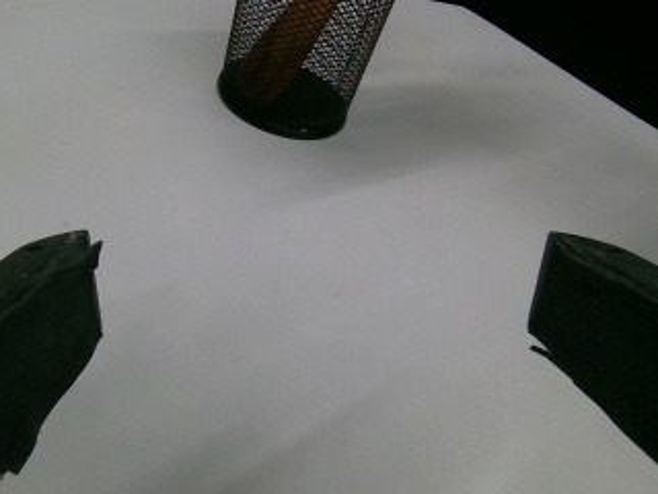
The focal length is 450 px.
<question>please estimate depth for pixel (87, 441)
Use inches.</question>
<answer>It's about 4.7 inches away.</answer>
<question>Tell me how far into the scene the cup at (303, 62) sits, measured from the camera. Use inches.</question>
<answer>Approximately 8.9 inches.</answer>
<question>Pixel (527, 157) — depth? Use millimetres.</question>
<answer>Close to 343 millimetres.</answer>
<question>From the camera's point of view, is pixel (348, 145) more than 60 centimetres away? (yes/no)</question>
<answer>no</answer>
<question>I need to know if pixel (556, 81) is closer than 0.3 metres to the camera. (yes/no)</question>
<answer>no</answer>
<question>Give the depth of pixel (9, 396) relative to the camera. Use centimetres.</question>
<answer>5.8 centimetres.</answer>
